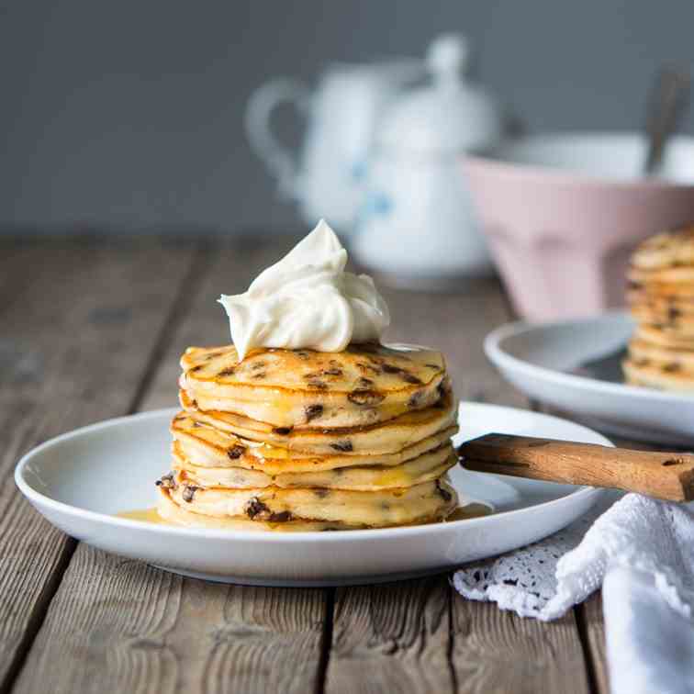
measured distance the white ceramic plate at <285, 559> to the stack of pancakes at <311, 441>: 4.7 centimetres
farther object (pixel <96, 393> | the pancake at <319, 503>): Pixel <96, 393>
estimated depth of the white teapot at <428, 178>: 132.7 centimetres
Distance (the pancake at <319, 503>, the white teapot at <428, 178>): 65.1 centimetres
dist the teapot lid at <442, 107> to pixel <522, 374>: 46.4 centimetres
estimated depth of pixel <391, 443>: 70.2 centimetres
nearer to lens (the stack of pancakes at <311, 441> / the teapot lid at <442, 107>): The stack of pancakes
